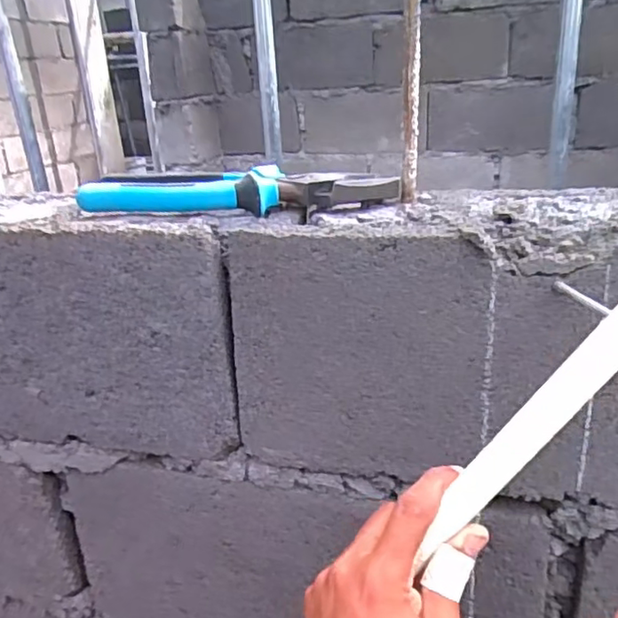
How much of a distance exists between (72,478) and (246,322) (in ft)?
0.799

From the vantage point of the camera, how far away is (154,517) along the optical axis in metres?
0.519

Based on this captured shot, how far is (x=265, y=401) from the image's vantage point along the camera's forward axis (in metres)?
0.442

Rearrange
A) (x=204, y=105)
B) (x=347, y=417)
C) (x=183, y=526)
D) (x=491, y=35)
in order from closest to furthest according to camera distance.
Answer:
1. (x=347, y=417)
2. (x=183, y=526)
3. (x=491, y=35)
4. (x=204, y=105)

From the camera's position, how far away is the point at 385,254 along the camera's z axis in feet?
1.229

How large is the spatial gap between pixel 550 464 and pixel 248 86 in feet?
6.388

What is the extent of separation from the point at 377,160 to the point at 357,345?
167.8 centimetres

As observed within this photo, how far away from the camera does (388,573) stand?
324mm

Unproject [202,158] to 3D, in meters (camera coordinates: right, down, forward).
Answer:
(-0.361, -0.508, 2.028)

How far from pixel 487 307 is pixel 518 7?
5.423ft

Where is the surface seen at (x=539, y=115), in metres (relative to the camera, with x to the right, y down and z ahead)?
(0.690, -0.578, 1.799)

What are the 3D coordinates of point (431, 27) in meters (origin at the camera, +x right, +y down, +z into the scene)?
(0.370, -0.854, 1.821)

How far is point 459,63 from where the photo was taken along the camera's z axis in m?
1.850

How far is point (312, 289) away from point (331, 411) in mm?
94

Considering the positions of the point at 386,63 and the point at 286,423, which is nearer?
the point at 286,423

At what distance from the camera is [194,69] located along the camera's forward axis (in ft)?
6.541

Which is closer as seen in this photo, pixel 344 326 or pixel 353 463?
pixel 344 326

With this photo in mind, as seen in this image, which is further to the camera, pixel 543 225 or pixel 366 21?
pixel 366 21

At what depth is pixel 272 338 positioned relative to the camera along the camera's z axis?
1.374 ft

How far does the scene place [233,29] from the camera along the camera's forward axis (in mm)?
1992

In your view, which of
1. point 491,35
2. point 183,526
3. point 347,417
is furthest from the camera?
point 491,35

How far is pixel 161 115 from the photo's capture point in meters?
1.969

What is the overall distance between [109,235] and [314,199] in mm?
147
